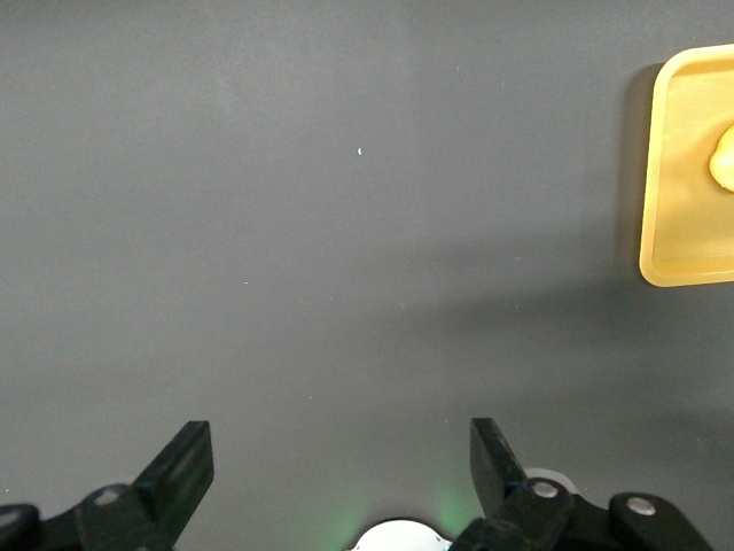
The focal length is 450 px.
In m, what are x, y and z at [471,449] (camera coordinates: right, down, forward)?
(0.034, 0.056, 0.147)

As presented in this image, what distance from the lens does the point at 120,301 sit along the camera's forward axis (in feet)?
1.917

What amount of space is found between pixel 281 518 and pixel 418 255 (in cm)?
46.3

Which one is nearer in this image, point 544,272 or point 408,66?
point 408,66

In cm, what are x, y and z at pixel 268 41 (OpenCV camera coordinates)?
(-11.3, -26.6, 49.2)

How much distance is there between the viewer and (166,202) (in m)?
0.546

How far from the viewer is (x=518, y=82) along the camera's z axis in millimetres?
501

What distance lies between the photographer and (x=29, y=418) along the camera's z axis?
639 millimetres

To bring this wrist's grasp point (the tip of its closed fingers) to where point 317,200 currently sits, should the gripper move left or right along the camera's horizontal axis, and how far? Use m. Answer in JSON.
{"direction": "left", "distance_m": 0.055}

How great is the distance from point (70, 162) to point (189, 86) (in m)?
0.177

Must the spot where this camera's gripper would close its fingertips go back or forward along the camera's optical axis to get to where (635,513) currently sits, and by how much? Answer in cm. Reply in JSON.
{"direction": "back", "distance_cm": 6.9}

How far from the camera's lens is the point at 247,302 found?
58.3cm

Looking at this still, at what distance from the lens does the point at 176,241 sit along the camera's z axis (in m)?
0.560

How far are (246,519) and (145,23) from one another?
2.258 ft

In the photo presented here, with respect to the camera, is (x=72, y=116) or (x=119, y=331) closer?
(x=72, y=116)

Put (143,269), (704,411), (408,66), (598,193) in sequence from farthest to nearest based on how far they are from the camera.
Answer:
(704,411) > (143,269) > (598,193) > (408,66)

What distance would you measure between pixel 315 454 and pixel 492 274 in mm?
361

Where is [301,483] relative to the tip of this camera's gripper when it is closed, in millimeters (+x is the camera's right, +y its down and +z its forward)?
(-94, 244, 502)

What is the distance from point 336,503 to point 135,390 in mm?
339

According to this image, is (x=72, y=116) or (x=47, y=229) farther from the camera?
(x=47, y=229)

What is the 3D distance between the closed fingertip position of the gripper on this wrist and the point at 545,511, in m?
0.083

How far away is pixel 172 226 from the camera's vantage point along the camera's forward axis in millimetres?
555

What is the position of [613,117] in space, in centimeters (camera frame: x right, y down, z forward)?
(28.0, -18.8, 51.0)

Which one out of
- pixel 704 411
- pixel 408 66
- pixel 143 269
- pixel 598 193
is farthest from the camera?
pixel 704 411

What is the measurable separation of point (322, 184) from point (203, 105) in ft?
0.536

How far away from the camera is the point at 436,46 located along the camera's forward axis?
491 mm

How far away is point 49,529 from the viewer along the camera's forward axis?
10.1 cm
